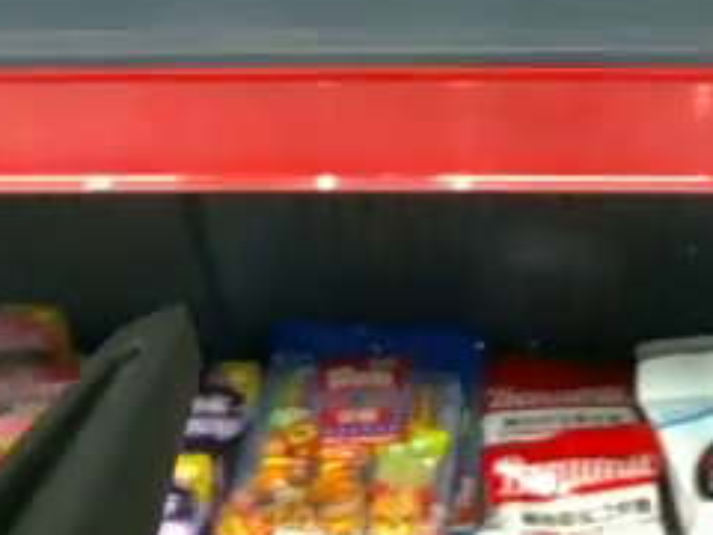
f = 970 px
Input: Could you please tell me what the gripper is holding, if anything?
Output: Nothing visible
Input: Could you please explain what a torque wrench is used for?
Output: It is used to tighten a bolt or nut to a specific torque.
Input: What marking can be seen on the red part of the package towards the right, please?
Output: White lettering
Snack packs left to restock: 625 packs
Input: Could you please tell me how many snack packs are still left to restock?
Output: There are 625 packs left to restock.
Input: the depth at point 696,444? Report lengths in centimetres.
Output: 64.5 cm or so.
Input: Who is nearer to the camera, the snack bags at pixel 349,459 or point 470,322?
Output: The snack bags at pixel 349,459, by the look of it.
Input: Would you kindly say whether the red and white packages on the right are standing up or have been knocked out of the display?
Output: They are still in place in the display.
